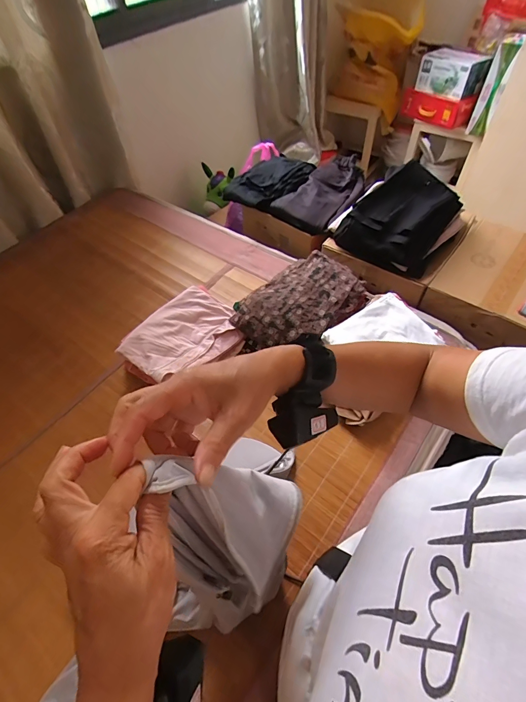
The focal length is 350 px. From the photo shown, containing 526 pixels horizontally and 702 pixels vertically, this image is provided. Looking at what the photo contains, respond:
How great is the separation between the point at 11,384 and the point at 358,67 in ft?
7.66

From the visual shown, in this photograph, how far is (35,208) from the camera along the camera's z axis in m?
1.24

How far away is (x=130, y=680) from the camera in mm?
176

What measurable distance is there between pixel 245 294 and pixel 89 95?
86.6cm

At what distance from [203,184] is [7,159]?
2.773 feet

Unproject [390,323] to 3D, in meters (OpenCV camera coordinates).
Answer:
(0.304, -0.064, 0.830)

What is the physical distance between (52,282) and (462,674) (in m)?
1.26

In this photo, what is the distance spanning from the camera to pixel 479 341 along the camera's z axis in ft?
3.01

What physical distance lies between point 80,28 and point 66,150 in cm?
35.1

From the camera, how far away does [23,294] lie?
1.07 metres

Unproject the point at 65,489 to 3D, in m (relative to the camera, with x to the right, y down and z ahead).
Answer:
(-0.123, 0.086, 0.217)

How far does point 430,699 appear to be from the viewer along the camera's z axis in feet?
0.52

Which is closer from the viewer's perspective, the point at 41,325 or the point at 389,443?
the point at 389,443

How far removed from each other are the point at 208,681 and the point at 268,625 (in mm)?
120

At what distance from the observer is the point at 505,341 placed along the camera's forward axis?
887 mm

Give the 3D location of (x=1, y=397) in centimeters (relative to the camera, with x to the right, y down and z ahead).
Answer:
(-70.0, 12.4, 93.4)

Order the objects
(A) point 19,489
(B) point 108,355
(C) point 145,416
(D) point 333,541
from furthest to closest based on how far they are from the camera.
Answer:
(B) point 108,355
(A) point 19,489
(D) point 333,541
(C) point 145,416

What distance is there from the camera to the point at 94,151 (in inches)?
50.63

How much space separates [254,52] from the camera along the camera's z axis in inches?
62.70

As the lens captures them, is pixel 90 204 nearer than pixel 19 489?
No

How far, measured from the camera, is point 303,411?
0.991 feet

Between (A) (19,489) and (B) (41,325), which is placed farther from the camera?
(B) (41,325)

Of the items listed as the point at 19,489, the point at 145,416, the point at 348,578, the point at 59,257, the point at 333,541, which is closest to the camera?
the point at 145,416
